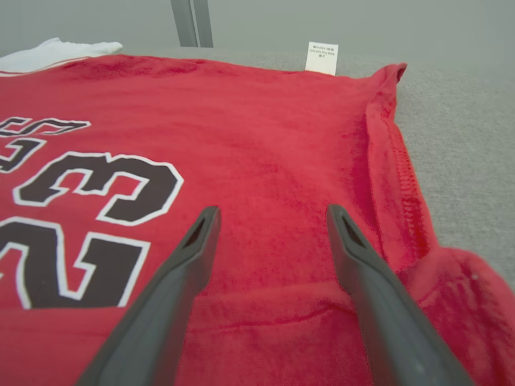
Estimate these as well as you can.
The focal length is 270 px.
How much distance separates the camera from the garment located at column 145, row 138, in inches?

6.4in

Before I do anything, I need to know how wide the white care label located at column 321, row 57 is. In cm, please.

2.5cm

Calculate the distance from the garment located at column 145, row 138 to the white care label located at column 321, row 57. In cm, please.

16.0cm

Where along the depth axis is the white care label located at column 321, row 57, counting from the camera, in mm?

225mm

